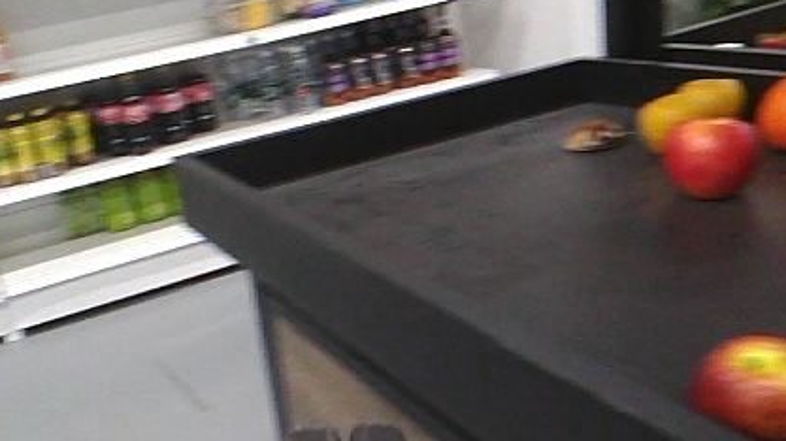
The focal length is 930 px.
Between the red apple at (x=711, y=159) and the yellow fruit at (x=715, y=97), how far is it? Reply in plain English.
The segment joining the yellow fruit at (x=715, y=97) and the red apple at (x=711, y=159) has a length of 25.8 centimetres.
